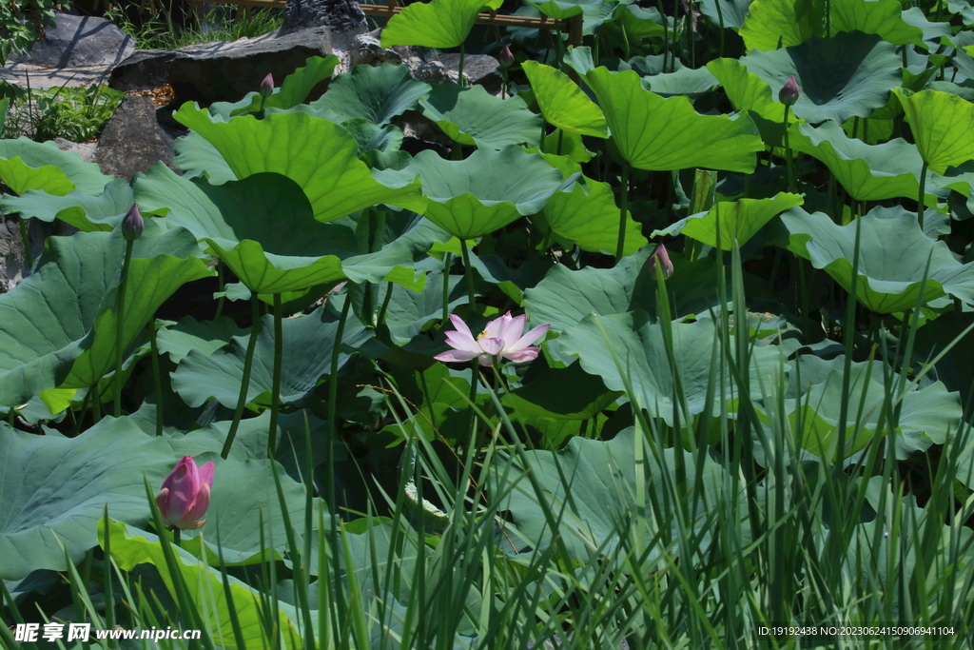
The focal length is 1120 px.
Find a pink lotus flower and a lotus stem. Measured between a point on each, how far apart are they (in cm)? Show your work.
Pink lotus flower: pixel (493, 341), depth ≈ 184.6 cm
Lotus stem: pixel (120, 322), depth ≈ 192.1 cm
Gap in the image plane ≈ 64.1 cm
Depth gap = 192.1 - 184.6 = 7.5 cm
Total distance = √(gap in the image plane² + depth gap²) = √(64.1² + 7.5²) = 64.5 cm
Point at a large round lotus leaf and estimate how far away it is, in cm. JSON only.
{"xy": [270, 231], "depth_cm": 215.9}
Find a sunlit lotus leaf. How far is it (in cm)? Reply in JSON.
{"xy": [299, 158], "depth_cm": 219.2}
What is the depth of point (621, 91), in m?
2.488
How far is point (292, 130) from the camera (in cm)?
215.7
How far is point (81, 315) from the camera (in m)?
2.126
